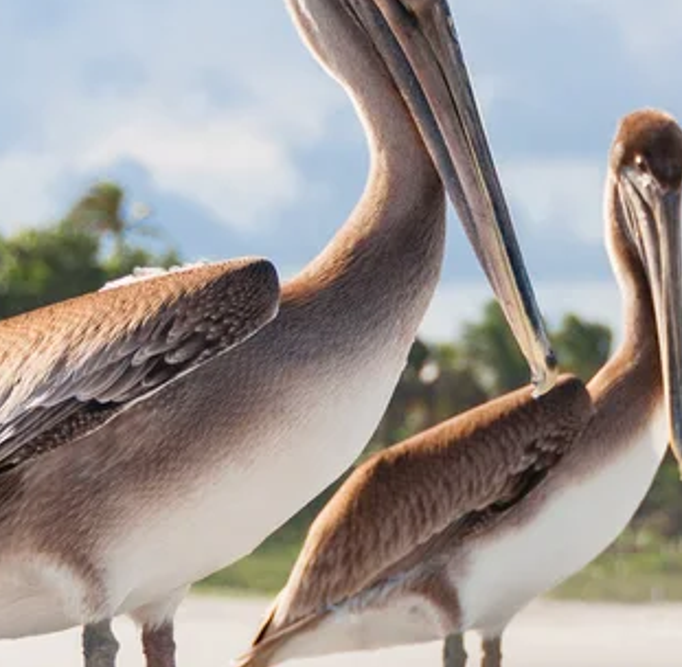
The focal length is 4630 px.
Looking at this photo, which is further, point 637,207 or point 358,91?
point 637,207

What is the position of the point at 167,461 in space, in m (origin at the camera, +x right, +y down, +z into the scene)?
(-0.24, 0.17, 6.29)

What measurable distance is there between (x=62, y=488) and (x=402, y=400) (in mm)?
66095

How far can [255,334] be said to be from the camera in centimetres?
646

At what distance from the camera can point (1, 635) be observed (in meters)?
6.60

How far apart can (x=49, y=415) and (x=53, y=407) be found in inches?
0.5

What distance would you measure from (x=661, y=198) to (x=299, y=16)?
3.30 m

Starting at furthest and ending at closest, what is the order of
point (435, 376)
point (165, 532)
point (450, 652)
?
point (435, 376) → point (450, 652) → point (165, 532)

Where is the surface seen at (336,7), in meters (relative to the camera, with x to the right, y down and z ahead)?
(-0.01, -0.51, 7.27)

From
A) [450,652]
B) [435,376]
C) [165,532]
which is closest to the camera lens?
[165,532]

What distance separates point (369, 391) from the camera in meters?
6.52

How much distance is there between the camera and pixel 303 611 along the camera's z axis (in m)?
10.0

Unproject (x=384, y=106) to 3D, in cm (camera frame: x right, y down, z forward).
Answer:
(7, -35, 714)

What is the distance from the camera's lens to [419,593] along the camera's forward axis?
996 centimetres

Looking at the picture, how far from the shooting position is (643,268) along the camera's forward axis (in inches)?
432

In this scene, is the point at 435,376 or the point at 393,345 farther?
the point at 435,376

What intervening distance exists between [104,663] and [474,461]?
372 centimetres

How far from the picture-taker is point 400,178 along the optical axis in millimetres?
6966

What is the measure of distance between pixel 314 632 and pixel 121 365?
12.6 ft

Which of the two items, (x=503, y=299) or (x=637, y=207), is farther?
(x=637, y=207)

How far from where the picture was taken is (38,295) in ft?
243

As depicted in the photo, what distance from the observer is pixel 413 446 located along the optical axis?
10151 millimetres

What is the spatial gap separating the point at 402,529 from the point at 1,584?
3.54m
